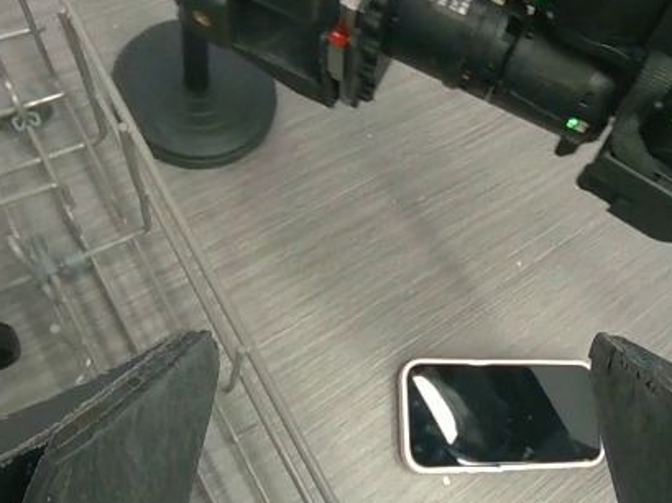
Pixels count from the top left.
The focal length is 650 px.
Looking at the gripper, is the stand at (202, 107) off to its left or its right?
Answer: left
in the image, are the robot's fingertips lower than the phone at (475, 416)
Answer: no
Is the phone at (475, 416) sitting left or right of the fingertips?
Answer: right
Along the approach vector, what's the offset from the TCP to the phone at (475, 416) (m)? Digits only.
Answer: 0.123
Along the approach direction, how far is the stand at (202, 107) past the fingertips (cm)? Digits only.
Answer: 28.6
